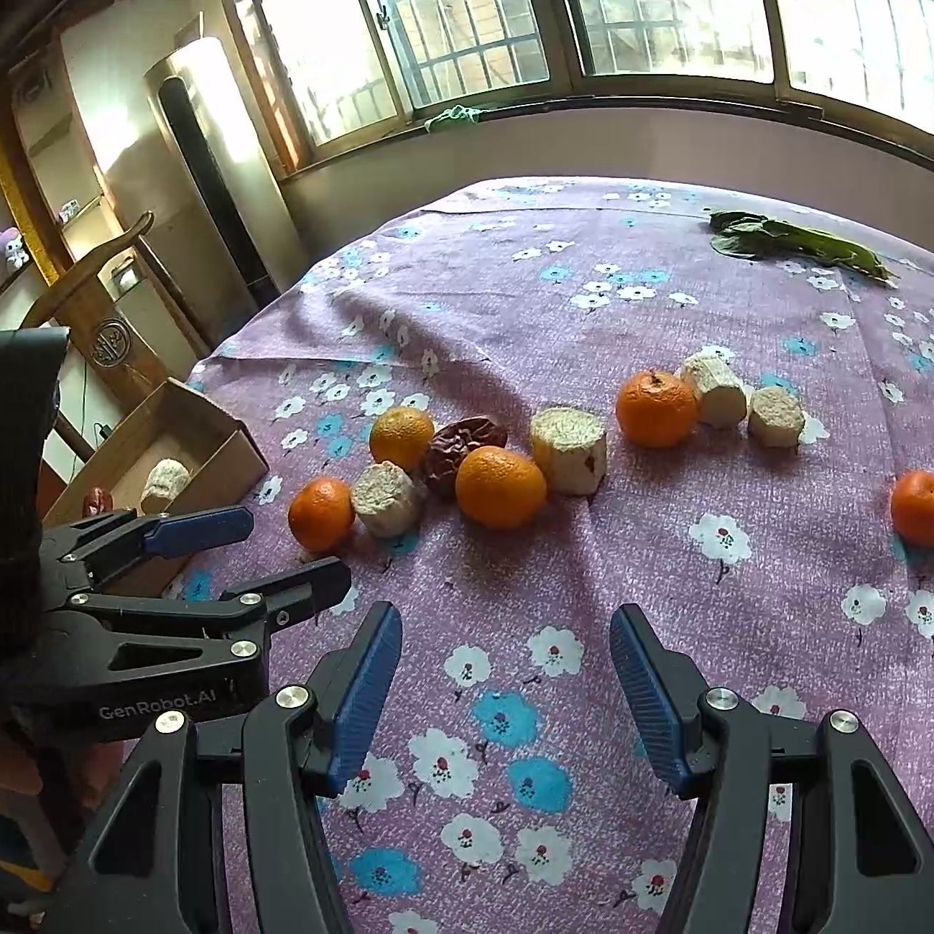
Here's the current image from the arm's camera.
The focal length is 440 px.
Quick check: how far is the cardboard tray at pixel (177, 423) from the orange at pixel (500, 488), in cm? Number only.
34.6

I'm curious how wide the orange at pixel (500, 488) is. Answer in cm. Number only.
3.5

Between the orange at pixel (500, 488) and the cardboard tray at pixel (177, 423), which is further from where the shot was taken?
cardboard tray

